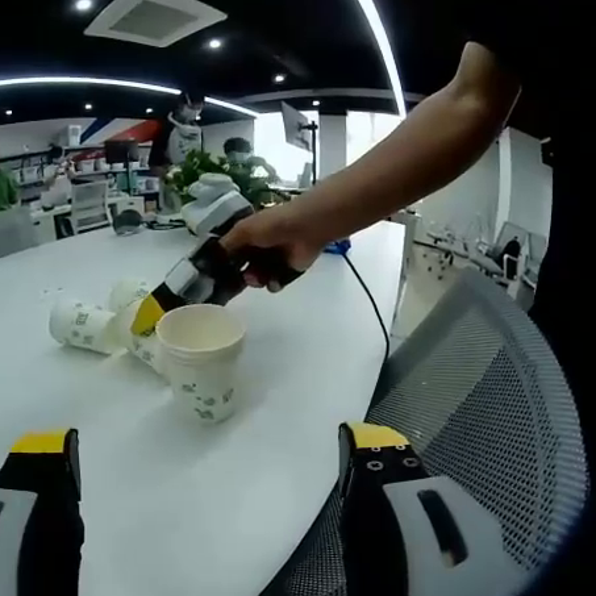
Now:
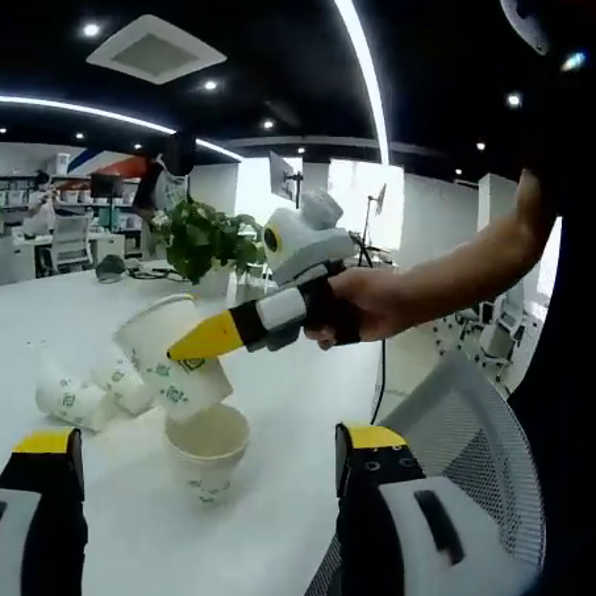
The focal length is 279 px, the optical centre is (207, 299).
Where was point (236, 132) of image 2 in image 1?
[246, 88]
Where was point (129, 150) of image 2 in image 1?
[141, 115]
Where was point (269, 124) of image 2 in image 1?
[279, 78]
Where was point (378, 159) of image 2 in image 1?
[395, 110]
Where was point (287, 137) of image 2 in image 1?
[299, 90]
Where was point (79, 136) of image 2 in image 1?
[88, 106]
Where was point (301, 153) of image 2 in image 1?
[317, 106]
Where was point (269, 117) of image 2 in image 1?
[279, 72]
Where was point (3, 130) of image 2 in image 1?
[9, 112]
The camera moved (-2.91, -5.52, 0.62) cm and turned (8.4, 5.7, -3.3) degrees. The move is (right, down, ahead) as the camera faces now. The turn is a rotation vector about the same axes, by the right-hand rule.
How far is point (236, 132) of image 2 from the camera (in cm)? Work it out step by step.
Same point in image 1: (246, 88)
Lens distortion: too large to triangulate
Estimated depth ≈ 476.0 cm
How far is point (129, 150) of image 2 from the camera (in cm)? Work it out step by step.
Same point in image 1: (141, 115)
Lens distortion: too large to triangulate
Estimated depth ≈ 531.8 cm
